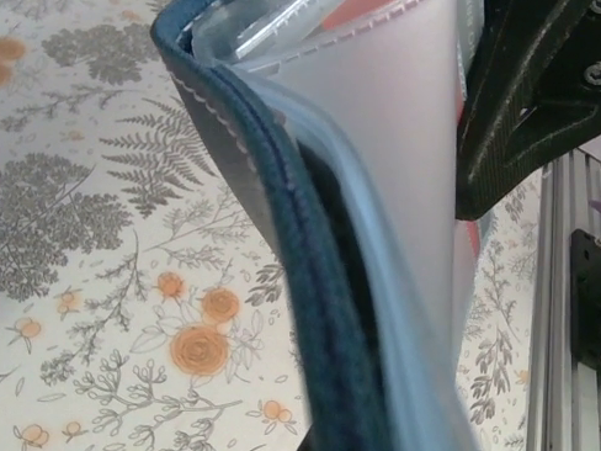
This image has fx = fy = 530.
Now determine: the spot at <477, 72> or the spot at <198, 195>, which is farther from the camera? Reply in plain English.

The spot at <198, 195>.

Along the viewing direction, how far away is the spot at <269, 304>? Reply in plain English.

The spot at <269, 304> sits about 42.5 cm away.

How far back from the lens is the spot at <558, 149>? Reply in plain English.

That's 13.5 cm.

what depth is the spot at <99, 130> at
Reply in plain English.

Its depth is about 48.3 cm.

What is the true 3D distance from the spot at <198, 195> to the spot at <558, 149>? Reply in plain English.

About 37.2 cm apart.

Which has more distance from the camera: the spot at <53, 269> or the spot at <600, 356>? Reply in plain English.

It's the spot at <600, 356>.

